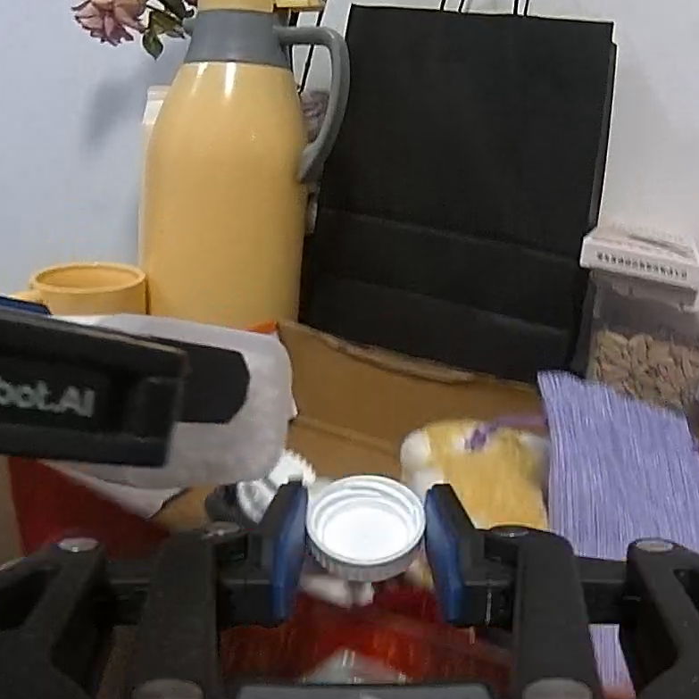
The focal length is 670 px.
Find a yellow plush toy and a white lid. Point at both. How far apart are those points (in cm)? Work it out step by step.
Yellow plush toy: at (485, 473), depth ≈ 24.9 cm
White lid: at (365, 525), depth ≈ 12.1 cm
Offset across the image ≈ 4.8 cm
Depth offset = 24.9 - 12.1 = 12.8 cm
Total distance = √(offset across the image² + depth offset²) = √(4.8² + 12.8²) = 13.7 cm
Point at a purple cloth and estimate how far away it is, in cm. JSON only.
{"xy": [632, 478], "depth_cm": 25.7}
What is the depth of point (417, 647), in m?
0.18
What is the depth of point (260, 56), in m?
0.49
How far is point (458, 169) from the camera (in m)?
0.56
